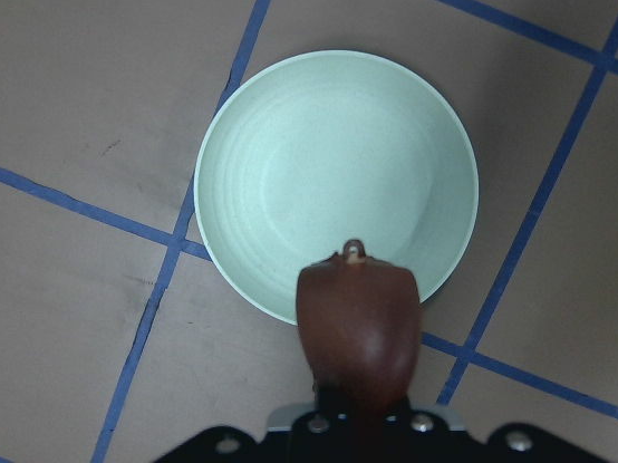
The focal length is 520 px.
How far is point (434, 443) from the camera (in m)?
0.108
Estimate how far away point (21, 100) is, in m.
0.386
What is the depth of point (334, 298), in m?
0.146
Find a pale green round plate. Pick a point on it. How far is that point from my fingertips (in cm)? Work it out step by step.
Where the fingertips would meet: pixel (354, 382), depth ≈ 16.0 cm
Pale green round plate: pixel (335, 147), depth ≈ 38.1 cm
Forward = object depth - fingertip depth = 38.1 - 16.0 = 22.1 cm
Right of the fingertips ≈ 0.2 cm
Down from the fingertips ≈ -9.3 cm
Distance = sqrt(forward^2 + right^2 + down^2) = sqrt(22.1^2 + 0.2^2 + (-9.3)^2) = 24.0 cm
